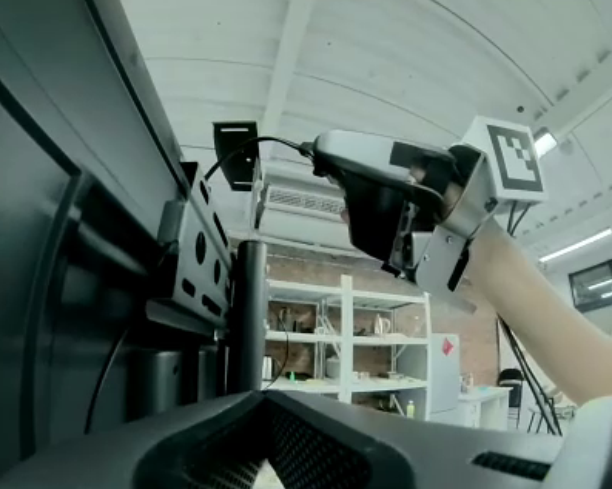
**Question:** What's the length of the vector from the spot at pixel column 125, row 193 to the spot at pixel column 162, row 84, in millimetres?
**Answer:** Approximately 1719 millimetres

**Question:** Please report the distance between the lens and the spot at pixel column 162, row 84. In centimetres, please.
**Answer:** Approximately 129.2 centimetres

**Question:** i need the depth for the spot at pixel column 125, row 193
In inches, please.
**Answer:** Approximately 7.7 inches

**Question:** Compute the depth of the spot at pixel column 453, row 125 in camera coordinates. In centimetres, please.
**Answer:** Approximately 167.2 centimetres

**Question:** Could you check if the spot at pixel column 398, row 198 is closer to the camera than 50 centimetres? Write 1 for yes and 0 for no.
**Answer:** 1

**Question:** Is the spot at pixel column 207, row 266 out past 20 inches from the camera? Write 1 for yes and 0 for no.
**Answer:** 0

